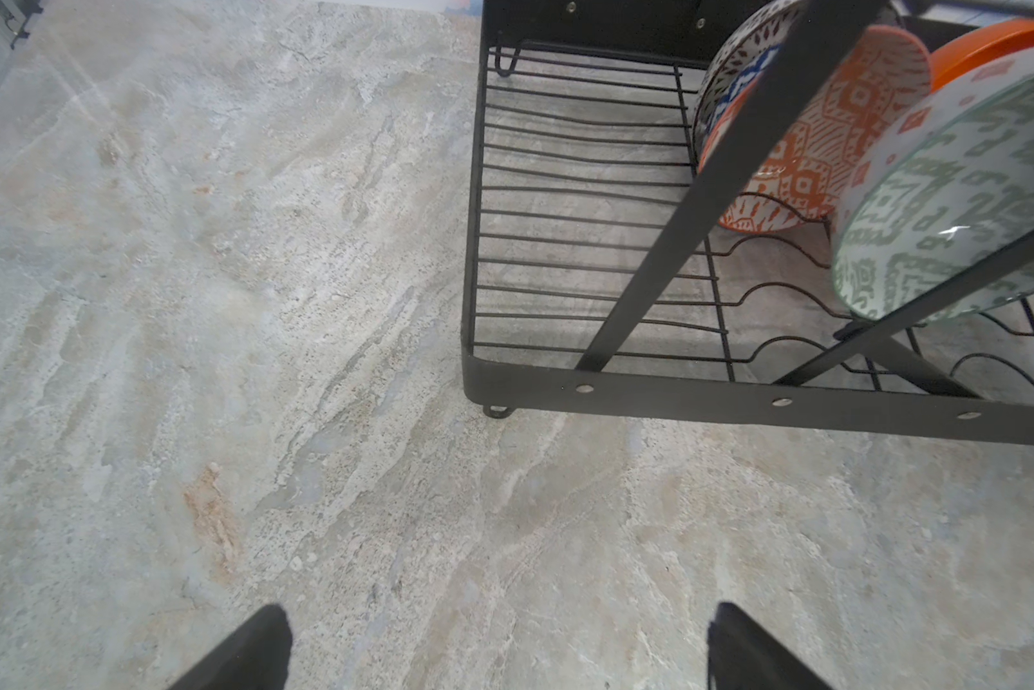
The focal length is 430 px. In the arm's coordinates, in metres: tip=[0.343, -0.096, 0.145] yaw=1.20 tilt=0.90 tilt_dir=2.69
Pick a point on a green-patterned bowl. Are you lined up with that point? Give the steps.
Green-patterned bowl: at (976, 182)
Spot straight below the gripper: (477, 600)
Error right in the picture: about 0.207 m
Error up in the picture: about 0.152 m
Picture right, in the arm's axes = (cos(yaw), sin(yaw)) = (cos(1.20), sin(1.20)) = (0.362, 0.932)
Picture up, in the arm's axes = (-sin(yaw), cos(yaw)) = (-0.932, 0.362)
Move = error right * picture right + error up * picture up = 0.207 * (0.362, 0.932) + 0.152 * (-0.932, 0.362) = (-0.067, 0.248) m
Goal = tip + move = (0.343, -0.096) + (-0.067, 0.248) = (0.276, 0.152) m
Length of the move = sqrt((-0.067)^2 + 0.248^2) = 0.257 m
Lined up (within 0.02 m)? 0.257 >= 0.02, so no
